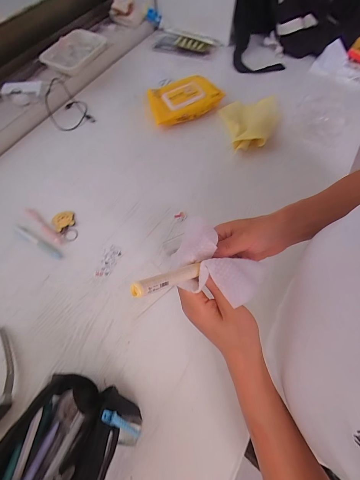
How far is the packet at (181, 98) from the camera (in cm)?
60.5
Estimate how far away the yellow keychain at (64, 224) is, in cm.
47.1
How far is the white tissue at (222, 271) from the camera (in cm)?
23.0
